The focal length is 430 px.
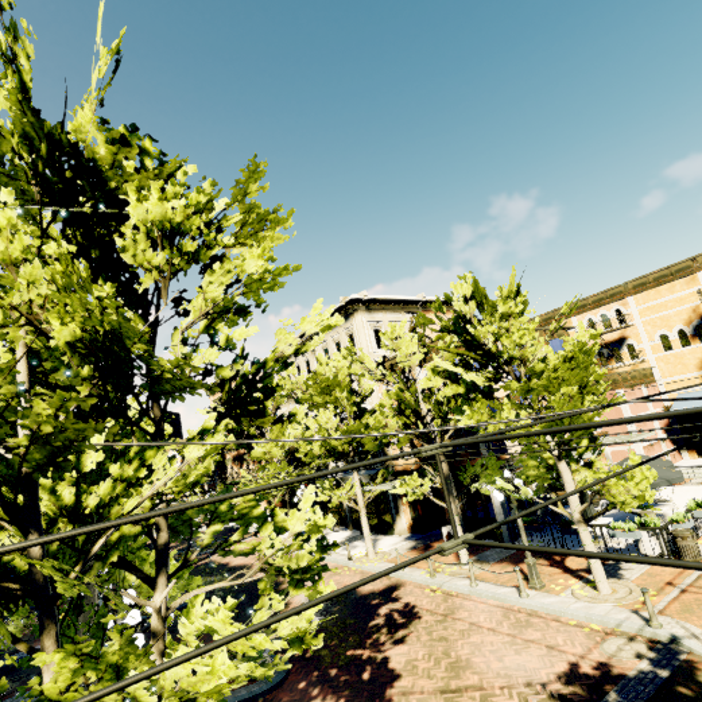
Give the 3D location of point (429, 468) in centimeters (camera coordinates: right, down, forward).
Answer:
(333, 505, 1868)

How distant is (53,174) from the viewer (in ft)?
16.3

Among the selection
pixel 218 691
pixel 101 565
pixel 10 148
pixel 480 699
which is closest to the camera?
pixel 218 691

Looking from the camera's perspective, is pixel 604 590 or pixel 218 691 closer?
pixel 218 691

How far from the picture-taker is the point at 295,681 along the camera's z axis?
11295 mm

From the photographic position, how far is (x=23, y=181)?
4913mm

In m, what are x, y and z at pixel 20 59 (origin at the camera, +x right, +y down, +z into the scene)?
(-3.42, -3.01, 4.36)

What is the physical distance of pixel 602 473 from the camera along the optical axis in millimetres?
11338

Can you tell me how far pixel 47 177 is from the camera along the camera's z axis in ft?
16.3

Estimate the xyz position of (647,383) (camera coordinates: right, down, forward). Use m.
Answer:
(19.09, 2.10, 28.47)

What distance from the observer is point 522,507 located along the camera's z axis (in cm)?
2055

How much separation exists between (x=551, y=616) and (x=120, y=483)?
1220 cm

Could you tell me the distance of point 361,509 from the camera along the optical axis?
2136 centimetres

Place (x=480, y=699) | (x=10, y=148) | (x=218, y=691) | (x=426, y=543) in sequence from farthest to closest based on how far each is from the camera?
(x=426, y=543) > (x=480, y=699) > (x=10, y=148) > (x=218, y=691)

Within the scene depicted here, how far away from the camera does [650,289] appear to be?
95.4 feet

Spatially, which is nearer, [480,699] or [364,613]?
[480,699]

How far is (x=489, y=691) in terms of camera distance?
9430mm

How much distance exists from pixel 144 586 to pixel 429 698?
22.4 ft

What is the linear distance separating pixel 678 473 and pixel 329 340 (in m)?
19.7

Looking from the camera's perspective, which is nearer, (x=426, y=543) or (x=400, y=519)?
(x=426, y=543)

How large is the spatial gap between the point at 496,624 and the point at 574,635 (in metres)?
2.09

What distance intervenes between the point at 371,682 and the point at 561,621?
17.8 ft

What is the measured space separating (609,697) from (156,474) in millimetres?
9676
